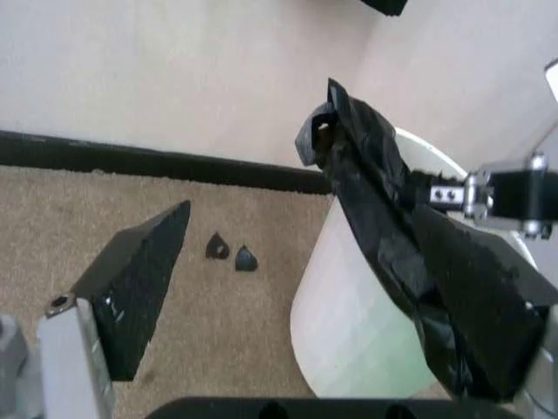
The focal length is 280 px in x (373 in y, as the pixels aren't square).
Query: how far away is pixel (40,230) from the camera in this shot
Result: Roughly 45.4 cm.
Query: In this picture, how far from the camera is pixel (331,30)?
Result: Roughly 51.1 cm.
Query: Estimate depth: pixel (137,85).
Result: Roughly 48.4 cm.
Query: If you measured straight from pixel (529,44) to pixel (245,278) with a ruler, what would you get?
Result: Roughly 74.5 cm.
